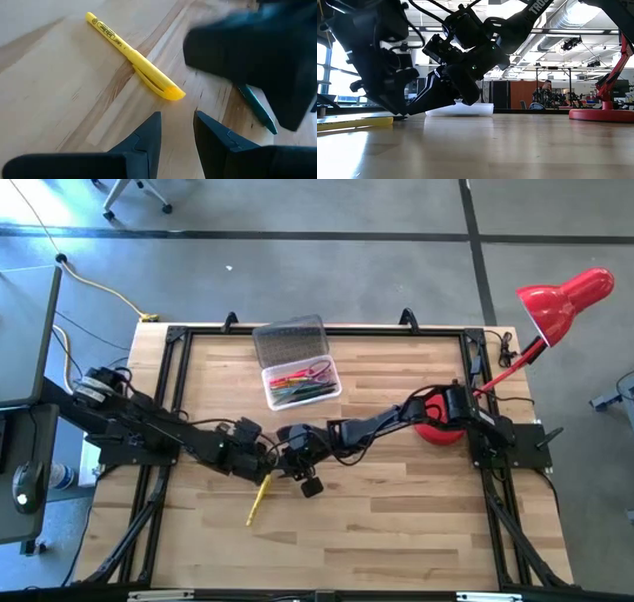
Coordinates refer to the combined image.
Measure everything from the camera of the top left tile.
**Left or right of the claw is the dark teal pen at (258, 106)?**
Right.

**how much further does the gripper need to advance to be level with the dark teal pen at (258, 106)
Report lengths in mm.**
33 mm.

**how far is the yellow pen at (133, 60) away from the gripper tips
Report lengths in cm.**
6.8 cm.

